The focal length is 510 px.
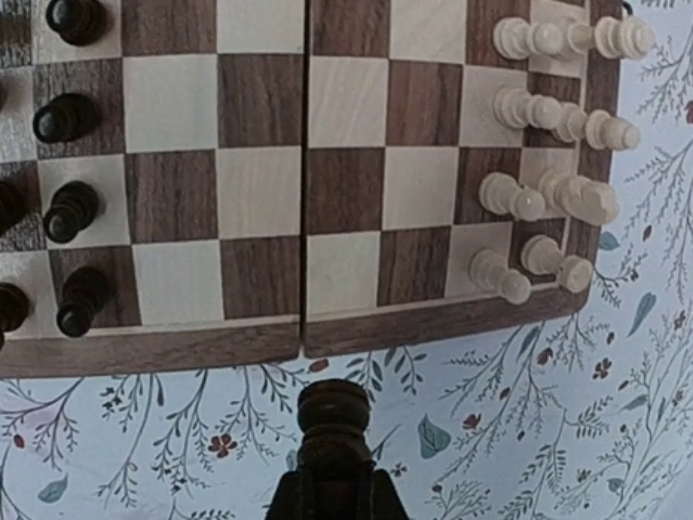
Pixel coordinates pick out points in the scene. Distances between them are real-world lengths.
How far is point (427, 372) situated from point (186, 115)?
16.9cm

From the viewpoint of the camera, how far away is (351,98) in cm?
16.3

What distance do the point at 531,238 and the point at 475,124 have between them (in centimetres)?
5.8

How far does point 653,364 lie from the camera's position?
320mm

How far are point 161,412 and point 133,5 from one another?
6.64 inches

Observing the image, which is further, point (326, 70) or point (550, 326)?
point (550, 326)

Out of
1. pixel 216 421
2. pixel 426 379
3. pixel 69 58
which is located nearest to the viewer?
pixel 69 58

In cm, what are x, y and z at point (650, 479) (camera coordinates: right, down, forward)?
(28.9, 21.2, 39.5)

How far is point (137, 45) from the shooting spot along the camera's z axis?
136 millimetres

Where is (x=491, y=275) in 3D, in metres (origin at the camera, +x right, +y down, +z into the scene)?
(0.056, 0.006, 0.192)

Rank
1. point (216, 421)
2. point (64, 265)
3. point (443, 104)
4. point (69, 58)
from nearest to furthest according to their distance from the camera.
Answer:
point (69, 58)
point (64, 265)
point (443, 104)
point (216, 421)

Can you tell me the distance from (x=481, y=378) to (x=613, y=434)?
0.538ft

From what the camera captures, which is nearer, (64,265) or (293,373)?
(64,265)

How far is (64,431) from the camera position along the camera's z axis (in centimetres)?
20.1

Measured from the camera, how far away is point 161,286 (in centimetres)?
16.6

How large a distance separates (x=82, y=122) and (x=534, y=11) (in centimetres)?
16.7

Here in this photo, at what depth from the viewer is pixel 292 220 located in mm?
172

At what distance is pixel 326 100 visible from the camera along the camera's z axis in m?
0.160

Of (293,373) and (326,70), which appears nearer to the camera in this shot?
(326,70)

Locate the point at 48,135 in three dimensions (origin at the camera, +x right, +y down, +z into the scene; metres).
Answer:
(-0.079, -0.032, 0.115)

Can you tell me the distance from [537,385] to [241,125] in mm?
226

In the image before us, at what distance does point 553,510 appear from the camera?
347 mm

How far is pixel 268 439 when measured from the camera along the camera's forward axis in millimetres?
234
